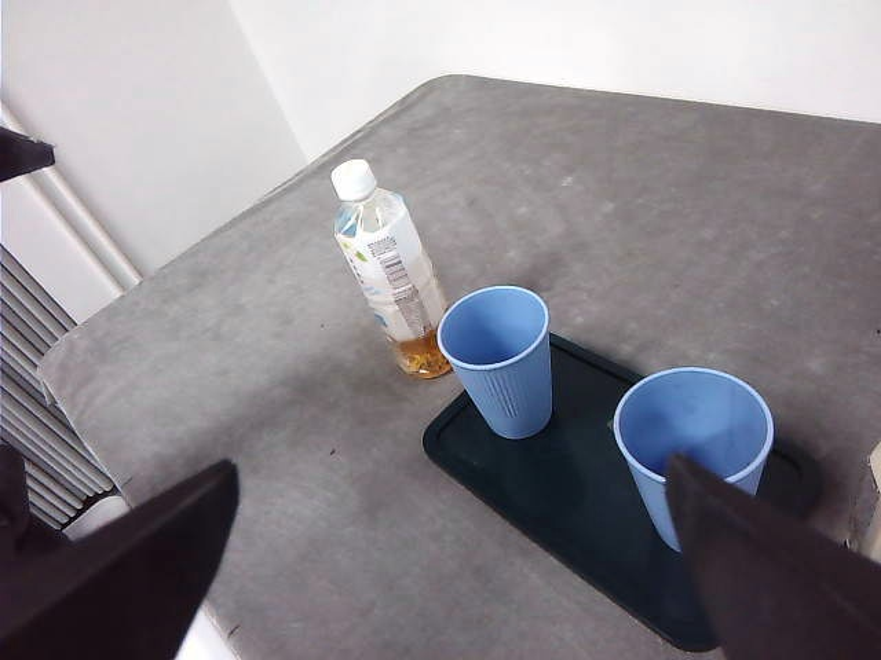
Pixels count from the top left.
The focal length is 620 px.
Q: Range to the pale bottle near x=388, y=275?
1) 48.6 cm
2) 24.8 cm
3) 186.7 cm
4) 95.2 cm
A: 1)
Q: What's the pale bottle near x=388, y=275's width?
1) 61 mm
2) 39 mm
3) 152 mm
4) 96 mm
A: 1)
